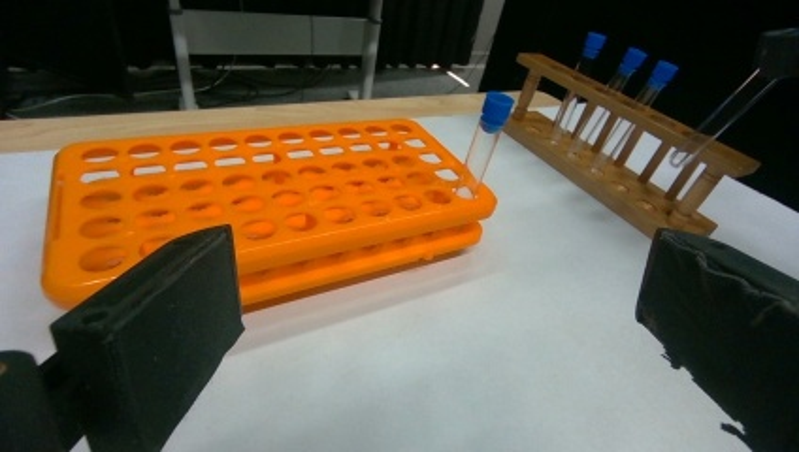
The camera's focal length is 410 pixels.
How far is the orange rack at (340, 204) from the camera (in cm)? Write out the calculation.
Actual size ≈ 24.3 cm
Edge pixels: (46, 232), (495, 200)
Size in pixels = sqrt((495 - 46)^2 + (232 - 200)^2) = 450 px
Depth = focal length * actual size / size in pixels = 410 * 24.3 / 450 = 22.1 cm
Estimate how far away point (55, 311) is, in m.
0.208
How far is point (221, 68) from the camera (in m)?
1.962
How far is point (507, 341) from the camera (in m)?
0.243
